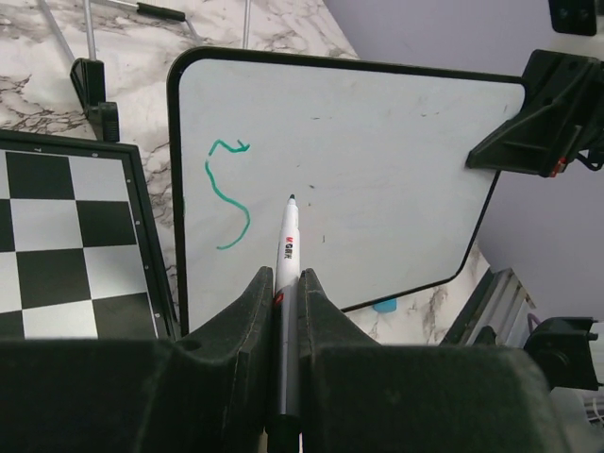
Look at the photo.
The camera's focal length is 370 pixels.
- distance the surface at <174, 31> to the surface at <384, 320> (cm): 41
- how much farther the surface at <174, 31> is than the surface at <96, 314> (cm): 19
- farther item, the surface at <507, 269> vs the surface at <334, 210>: surface at <507, 269>
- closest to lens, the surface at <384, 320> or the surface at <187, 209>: surface at <187, 209>
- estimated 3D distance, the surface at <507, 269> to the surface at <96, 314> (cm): 74
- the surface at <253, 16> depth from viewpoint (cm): 55
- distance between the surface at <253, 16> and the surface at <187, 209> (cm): 45
